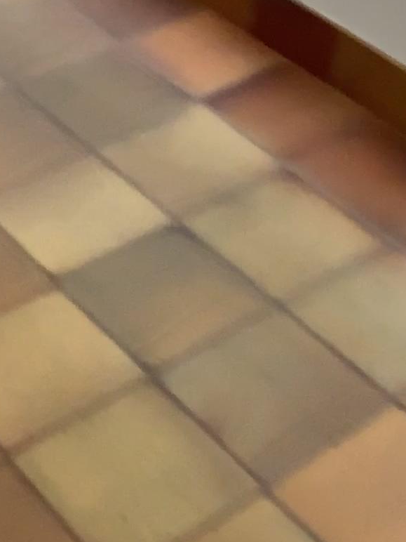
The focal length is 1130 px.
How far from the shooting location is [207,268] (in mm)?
1838

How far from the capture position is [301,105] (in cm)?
219

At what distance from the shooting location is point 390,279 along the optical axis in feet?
6.06

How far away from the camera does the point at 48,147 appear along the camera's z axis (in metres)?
2.04

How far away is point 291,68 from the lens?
7.44ft

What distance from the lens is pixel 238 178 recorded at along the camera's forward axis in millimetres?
2012

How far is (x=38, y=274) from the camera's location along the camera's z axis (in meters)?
1.80

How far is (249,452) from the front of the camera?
1.57 meters
